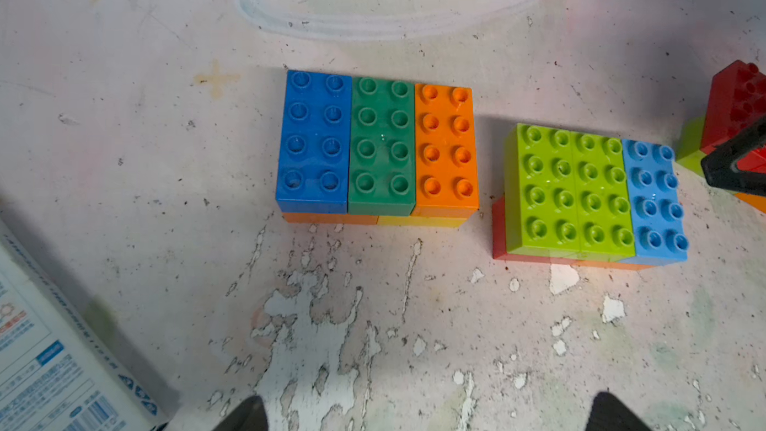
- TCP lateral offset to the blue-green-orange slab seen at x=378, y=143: left 2.5 centimetres
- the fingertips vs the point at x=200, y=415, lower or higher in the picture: higher
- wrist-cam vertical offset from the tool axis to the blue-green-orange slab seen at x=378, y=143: up 2.4 centimetres
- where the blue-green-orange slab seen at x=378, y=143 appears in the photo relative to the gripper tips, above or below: above
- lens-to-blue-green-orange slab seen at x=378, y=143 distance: 18.3 centimetres
